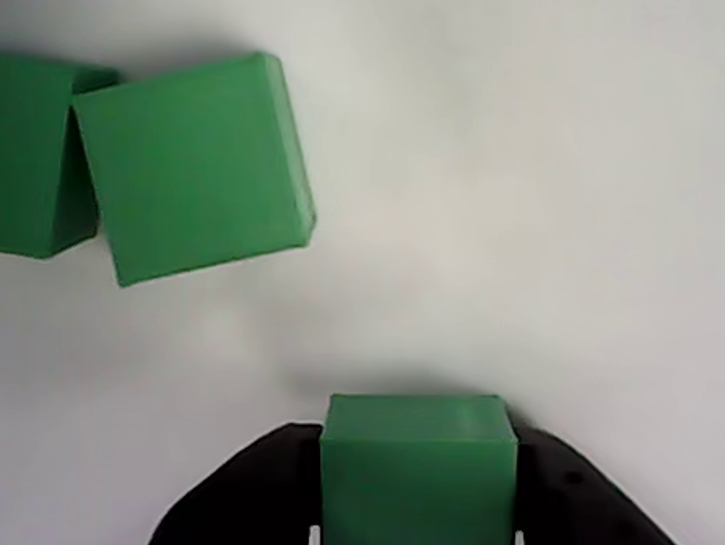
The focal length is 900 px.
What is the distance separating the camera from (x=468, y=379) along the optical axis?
0.357 ft

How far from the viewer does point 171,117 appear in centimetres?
8.6

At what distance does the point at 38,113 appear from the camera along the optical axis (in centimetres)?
8.4

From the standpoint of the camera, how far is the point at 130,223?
88mm

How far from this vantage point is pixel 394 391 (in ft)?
0.359

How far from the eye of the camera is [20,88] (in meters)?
0.084

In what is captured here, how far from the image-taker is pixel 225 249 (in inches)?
3.49

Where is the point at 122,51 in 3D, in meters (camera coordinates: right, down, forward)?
(-0.028, -0.026, 0.100)

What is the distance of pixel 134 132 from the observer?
3.39 inches

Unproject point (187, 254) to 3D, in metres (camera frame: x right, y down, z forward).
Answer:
(-0.018, -0.002, 0.089)

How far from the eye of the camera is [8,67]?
83 millimetres
